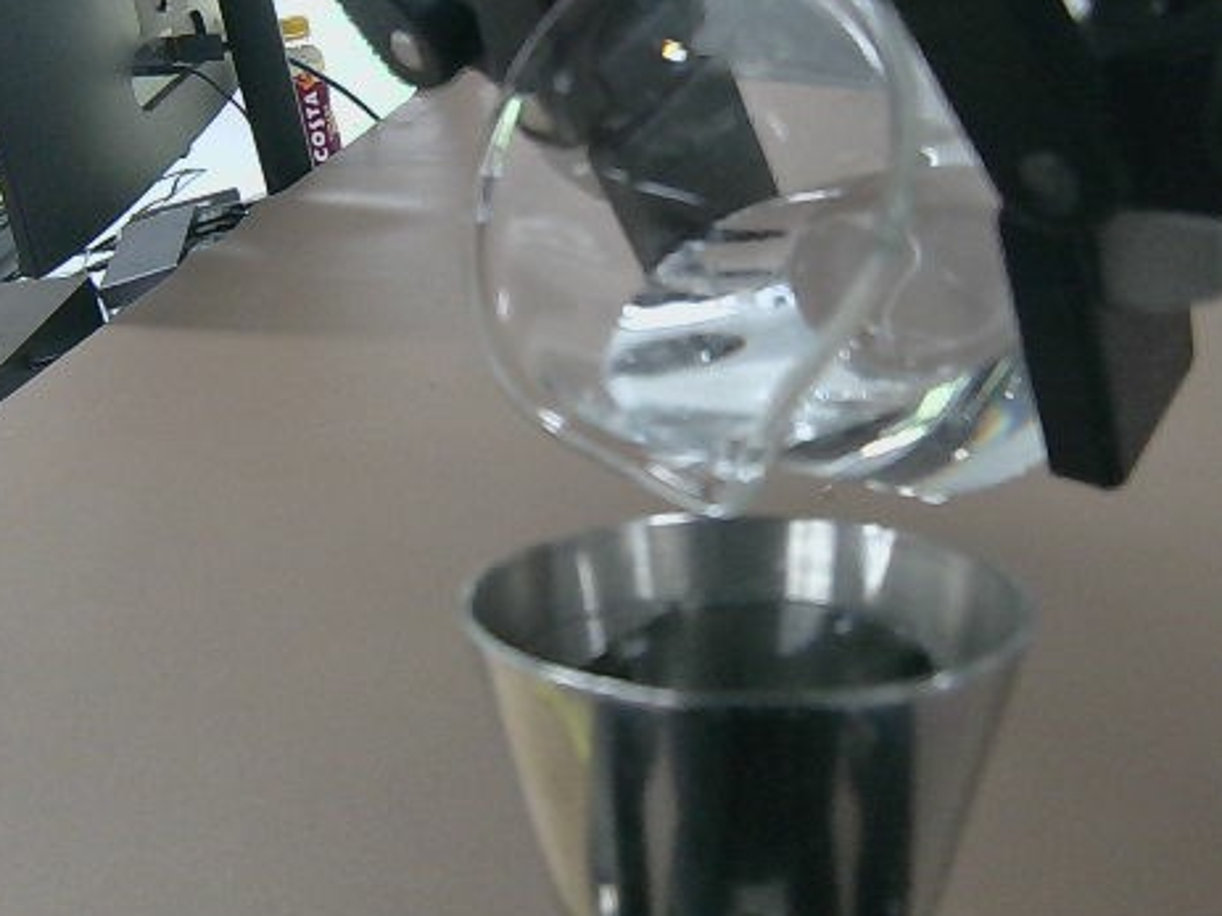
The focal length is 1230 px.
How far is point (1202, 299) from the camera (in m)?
0.118
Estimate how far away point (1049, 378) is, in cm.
13.2
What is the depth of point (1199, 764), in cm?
36.5
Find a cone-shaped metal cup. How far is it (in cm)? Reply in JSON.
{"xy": [753, 706], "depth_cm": 12.5}
